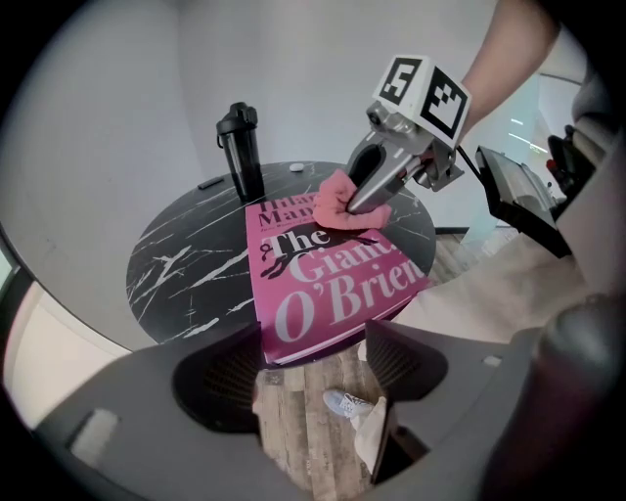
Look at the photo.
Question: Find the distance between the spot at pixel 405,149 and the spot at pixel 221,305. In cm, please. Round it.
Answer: 26 cm

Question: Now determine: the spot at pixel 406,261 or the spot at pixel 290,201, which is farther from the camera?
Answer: The spot at pixel 290,201 is more distant.

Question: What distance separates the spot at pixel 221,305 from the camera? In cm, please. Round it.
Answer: 14 cm.

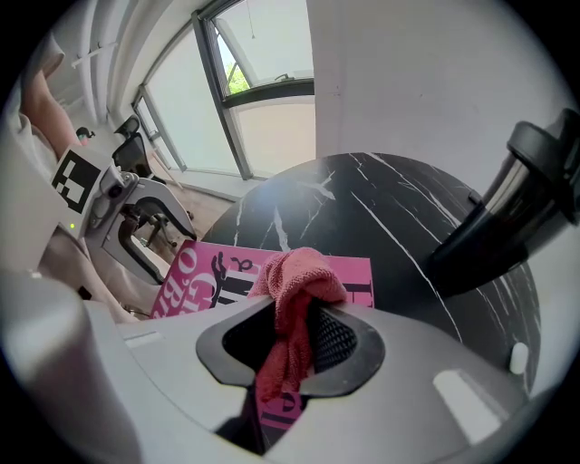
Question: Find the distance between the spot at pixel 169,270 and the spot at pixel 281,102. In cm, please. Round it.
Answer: 119 cm

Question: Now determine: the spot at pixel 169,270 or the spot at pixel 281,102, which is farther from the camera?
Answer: The spot at pixel 281,102 is more distant.

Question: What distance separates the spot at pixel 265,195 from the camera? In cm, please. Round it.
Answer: 26 cm.

